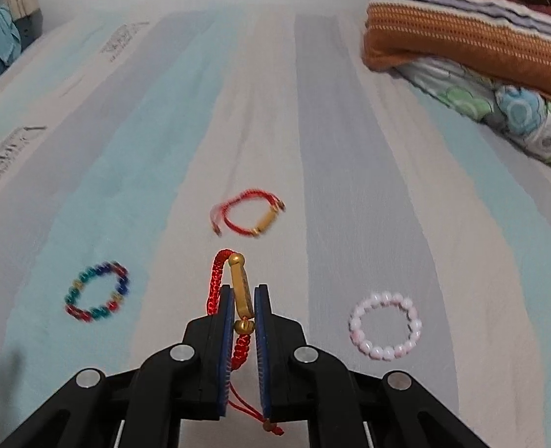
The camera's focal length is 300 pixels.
How far do you reckon pixel (487,208) is from pixel (132,271) in mm?
=> 488 mm
Let me know whether pixel (447,262) is farther from the camera than 200 mm. Yes or no?
=> yes
Estimate the true distance between pixel (447,262) and pixel (224,194). [mm]
=> 276 mm
Calculate the distance from pixel (344,43) to pixel (367,402). [mm]
=> 900 mm
